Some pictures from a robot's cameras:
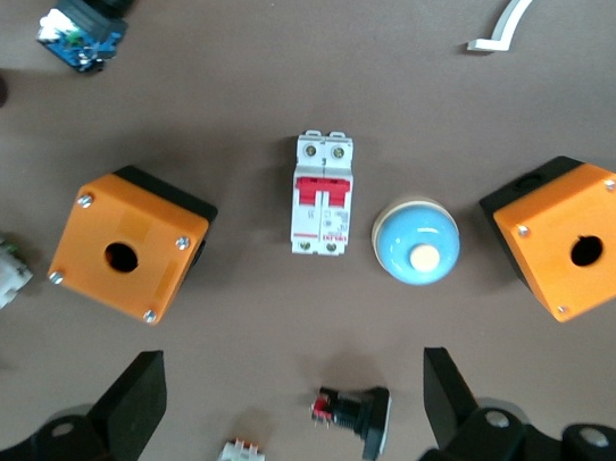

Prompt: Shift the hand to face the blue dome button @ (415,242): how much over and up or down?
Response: right by 75mm, then up by 13mm

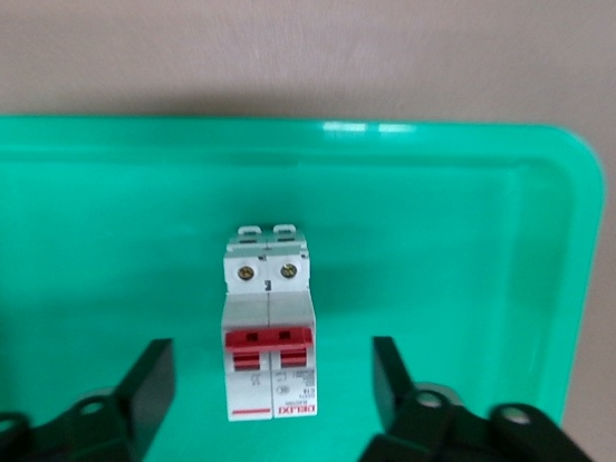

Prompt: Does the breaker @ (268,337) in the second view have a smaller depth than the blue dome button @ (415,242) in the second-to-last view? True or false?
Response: true

